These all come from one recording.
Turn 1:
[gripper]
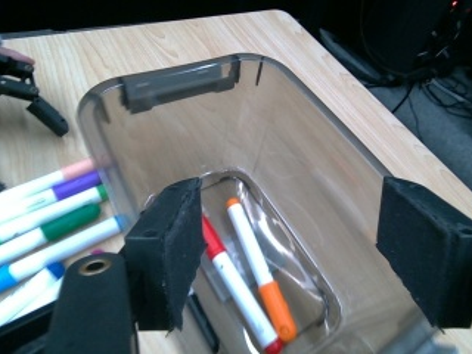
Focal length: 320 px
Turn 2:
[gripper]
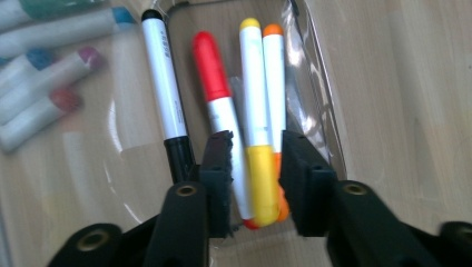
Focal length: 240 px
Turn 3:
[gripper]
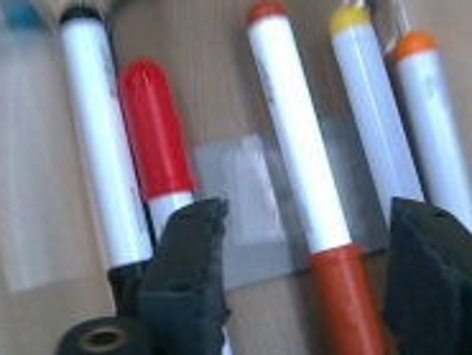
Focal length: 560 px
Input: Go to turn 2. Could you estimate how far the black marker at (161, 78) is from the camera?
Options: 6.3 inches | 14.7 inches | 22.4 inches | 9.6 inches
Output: 6.3 inches
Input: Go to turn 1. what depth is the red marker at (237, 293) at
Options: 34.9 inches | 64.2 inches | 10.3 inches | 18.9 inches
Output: 10.3 inches
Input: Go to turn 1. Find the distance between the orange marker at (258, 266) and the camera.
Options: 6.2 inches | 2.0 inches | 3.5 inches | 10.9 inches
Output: 10.9 inches
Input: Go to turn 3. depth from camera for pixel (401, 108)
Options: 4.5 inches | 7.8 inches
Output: 7.8 inches
